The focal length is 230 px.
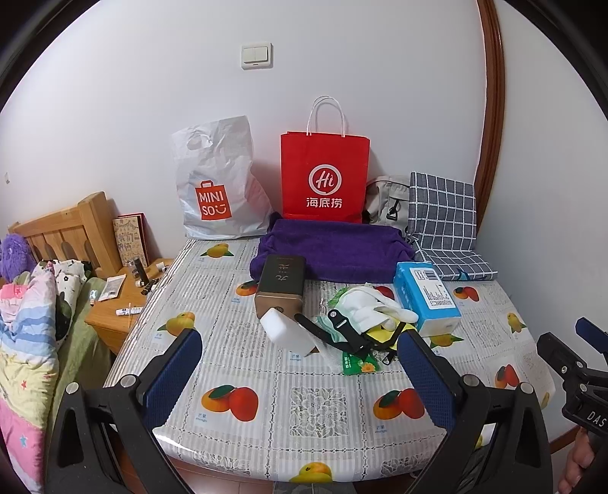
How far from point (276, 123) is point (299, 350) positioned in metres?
0.597

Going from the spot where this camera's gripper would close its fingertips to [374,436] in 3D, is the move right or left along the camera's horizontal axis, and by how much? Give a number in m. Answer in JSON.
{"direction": "right", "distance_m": 0.099}

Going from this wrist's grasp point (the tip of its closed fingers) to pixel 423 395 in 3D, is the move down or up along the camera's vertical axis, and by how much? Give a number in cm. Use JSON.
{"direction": "down", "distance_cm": 1.9}

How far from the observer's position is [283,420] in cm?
26.1

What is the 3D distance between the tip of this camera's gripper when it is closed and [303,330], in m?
0.228

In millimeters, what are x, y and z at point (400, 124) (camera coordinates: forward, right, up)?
(576, 307, 429)

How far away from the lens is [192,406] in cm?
26.2

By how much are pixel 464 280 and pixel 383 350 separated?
0.333 metres

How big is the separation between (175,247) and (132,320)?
356 mm

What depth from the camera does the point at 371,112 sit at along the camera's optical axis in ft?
1.841

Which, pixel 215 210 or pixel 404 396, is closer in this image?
pixel 404 396

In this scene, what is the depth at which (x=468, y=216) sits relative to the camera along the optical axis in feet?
1.866

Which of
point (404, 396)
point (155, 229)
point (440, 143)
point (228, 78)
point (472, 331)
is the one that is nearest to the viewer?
point (404, 396)

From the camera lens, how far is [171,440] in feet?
0.698

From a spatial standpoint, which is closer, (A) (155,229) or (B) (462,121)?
(B) (462,121)

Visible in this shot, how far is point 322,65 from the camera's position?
48.0 cm

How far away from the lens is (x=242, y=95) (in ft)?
1.741

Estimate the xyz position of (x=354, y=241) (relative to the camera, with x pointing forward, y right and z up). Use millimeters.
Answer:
(617, 147, 62)

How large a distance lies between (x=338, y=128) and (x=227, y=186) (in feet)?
1.209

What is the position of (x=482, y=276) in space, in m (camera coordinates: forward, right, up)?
(0.489, 0.489, -0.034)

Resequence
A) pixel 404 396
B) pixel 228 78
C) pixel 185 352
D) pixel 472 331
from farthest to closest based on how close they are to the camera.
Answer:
1. pixel 228 78
2. pixel 472 331
3. pixel 404 396
4. pixel 185 352

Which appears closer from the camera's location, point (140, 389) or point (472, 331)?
point (140, 389)

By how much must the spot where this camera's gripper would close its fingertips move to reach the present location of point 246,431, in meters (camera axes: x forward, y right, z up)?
(0.113, -0.071, -0.186)

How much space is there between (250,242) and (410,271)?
1.312 ft

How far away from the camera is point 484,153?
56.9 cm

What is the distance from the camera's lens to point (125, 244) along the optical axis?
29.49 inches

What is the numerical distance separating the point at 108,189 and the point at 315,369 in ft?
3.200
